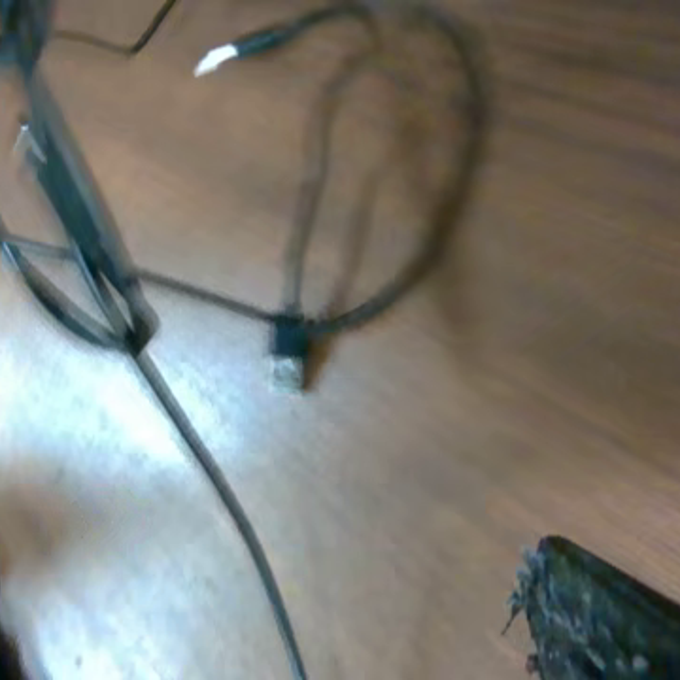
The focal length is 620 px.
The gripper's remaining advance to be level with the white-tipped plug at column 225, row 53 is 25 cm.
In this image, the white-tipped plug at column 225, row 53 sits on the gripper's left.
